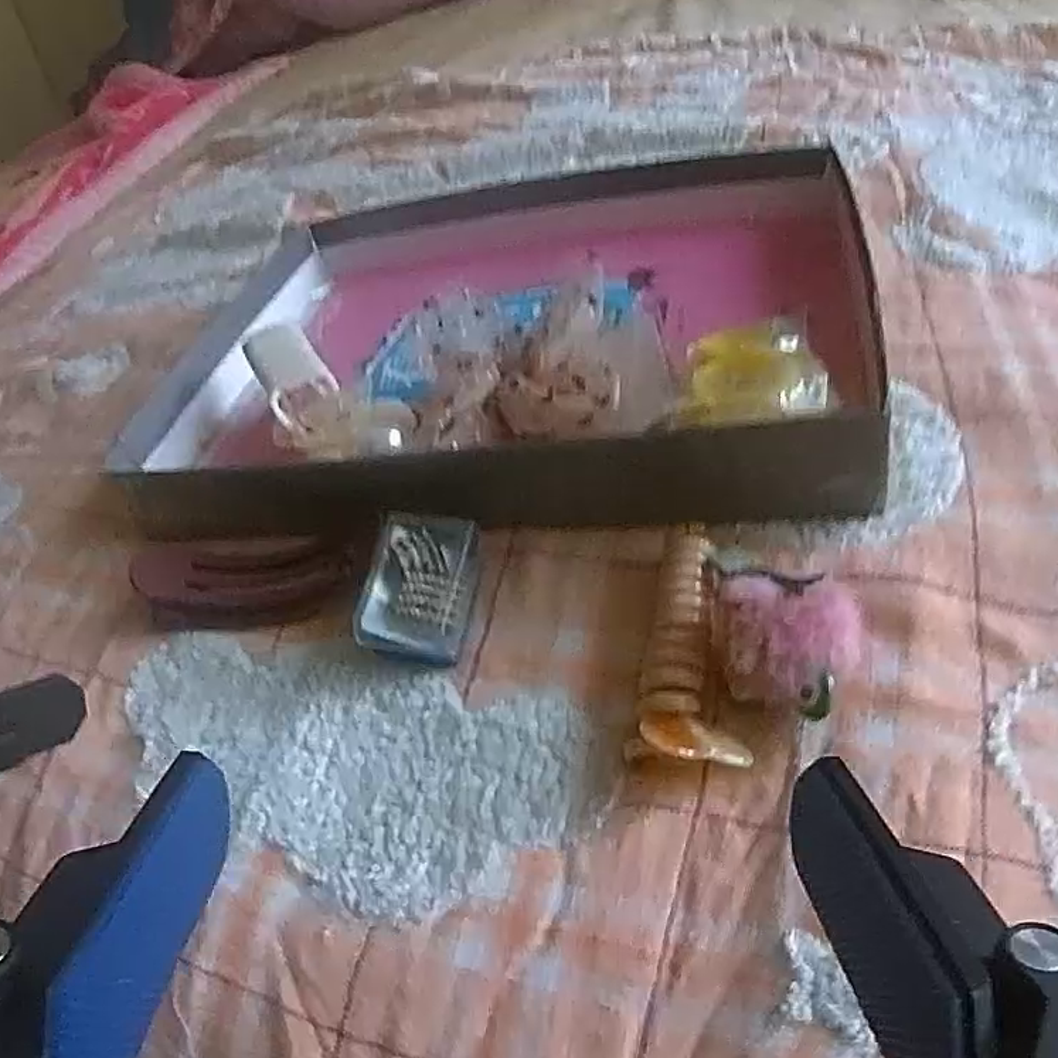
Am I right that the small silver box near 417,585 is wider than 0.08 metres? no
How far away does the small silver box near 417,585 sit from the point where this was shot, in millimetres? 269 millimetres
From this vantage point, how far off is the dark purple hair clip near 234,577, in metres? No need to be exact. 0.31 metres
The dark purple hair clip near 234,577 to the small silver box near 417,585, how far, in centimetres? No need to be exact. 8 centimetres
